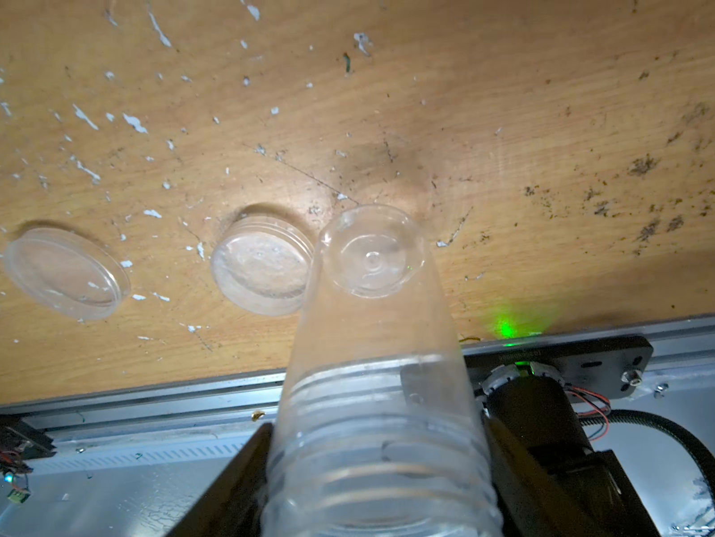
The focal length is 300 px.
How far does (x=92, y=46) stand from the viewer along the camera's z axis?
0.465ft

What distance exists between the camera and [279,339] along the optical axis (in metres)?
0.254

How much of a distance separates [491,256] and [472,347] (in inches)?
3.39

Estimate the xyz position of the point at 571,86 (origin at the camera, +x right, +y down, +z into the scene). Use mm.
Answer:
(102, -81, 137)

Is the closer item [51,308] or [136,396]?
[51,308]

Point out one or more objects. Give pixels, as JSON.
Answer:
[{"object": "clear jar", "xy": [376, 372]}]

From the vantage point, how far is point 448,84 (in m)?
0.140

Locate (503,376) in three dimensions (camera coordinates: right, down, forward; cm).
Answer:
(11.9, 8.1, 23.7)

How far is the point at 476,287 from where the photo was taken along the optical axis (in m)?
0.210

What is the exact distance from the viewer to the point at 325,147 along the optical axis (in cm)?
16.1

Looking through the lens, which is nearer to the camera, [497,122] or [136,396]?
[497,122]

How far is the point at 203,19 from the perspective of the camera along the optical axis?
13.3 cm

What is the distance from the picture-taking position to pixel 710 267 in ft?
0.625

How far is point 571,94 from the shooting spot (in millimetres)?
139

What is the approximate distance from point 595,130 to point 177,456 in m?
0.489

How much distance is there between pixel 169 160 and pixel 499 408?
271 mm

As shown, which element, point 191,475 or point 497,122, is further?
point 191,475

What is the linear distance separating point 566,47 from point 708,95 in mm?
78
